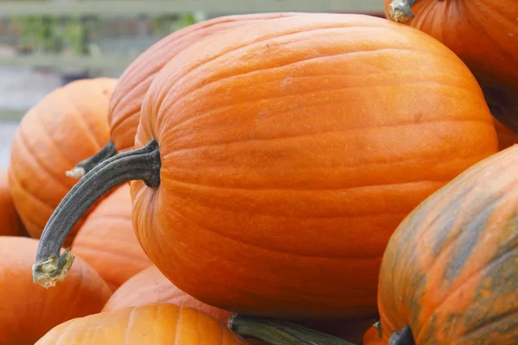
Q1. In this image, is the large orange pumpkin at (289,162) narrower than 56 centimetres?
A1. Yes

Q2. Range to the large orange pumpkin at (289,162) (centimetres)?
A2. 78.4

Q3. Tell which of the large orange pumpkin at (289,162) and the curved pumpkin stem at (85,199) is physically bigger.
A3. large orange pumpkin

